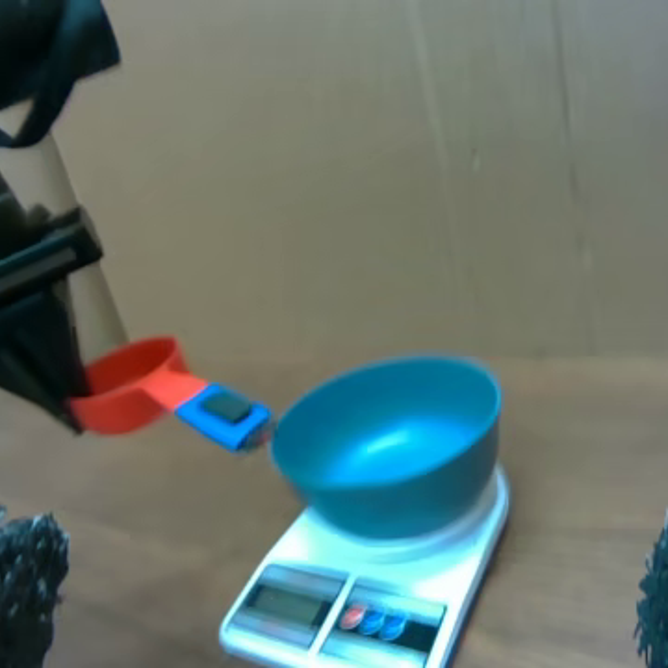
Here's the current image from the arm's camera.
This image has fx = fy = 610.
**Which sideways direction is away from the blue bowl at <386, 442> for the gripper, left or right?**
left

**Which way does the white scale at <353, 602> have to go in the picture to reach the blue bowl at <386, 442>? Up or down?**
up

